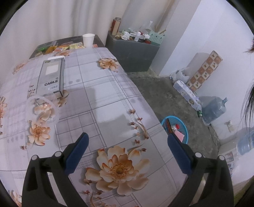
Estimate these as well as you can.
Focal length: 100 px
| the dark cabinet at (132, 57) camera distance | 36.2 inches. |
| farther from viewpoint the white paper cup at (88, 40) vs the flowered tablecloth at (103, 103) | The white paper cup. |
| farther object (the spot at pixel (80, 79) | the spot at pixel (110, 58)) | The spot at pixel (110, 58). |
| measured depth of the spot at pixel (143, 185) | 6.0 inches. |
